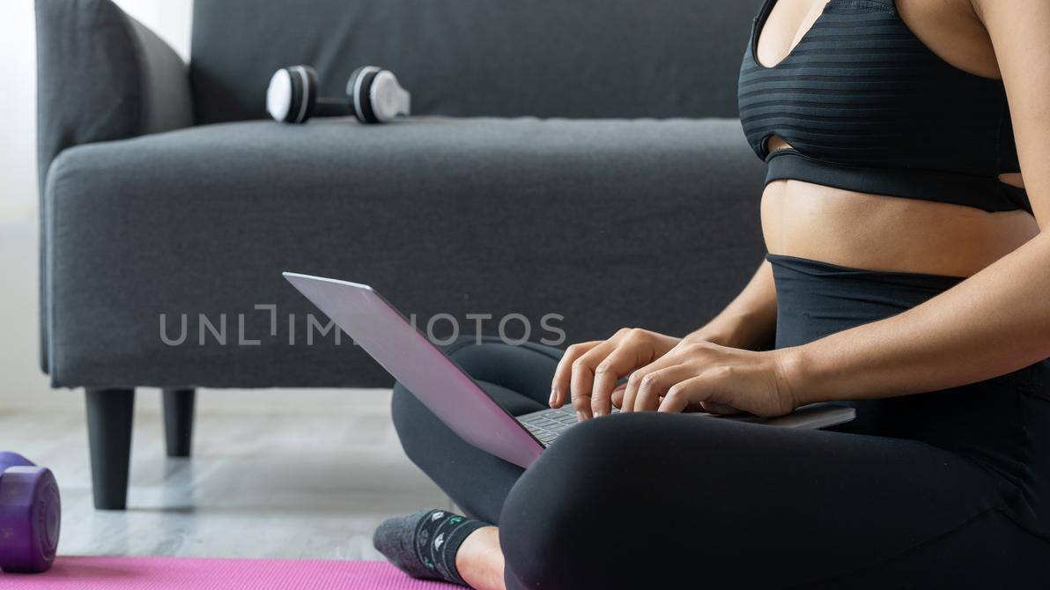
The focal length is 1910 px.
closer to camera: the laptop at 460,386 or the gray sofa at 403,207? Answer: Depth-wise, of the laptop at 460,386 and the gray sofa at 403,207, the nearer is the laptop.
